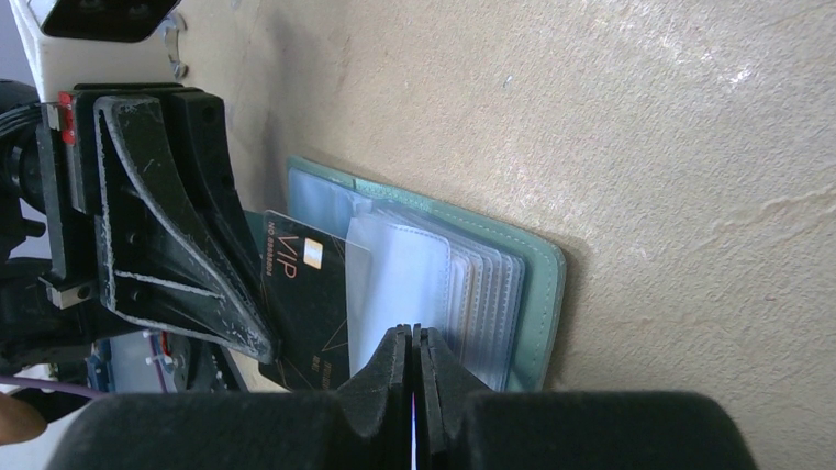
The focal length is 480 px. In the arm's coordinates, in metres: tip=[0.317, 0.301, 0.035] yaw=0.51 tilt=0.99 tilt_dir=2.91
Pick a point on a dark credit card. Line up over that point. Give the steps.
Dark credit card: pixel (304, 254)
Going straight down, the gripper lands at: (478, 325)
Error right in the picture: about -0.067 m
Error up in the picture: about 0.020 m
Picture right, in the arm's axes = (cos(yaw), sin(yaw)) = (cos(0.51), sin(0.51)) = (0.873, 0.488)
Picture up, in the arm's axes = (-sin(yaw), cos(yaw)) = (-0.488, 0.873)
Move = error right * picture right + error up * picture up = -0.067 * (0.873, 0.488) + 0.020 * (-0.488, 0.873) = (-0.068, -0.015) m
Goal = tip + move = (0.317, 0.301) + (-0.068, -0.015) = (0.249, 0.286) m
Length of the move = sqrt((-0.068)^2 + (-0.015)^2) = 0.070 m
Lined up before moving (within 0.02 m)? 0.070 >= 0.02, so no
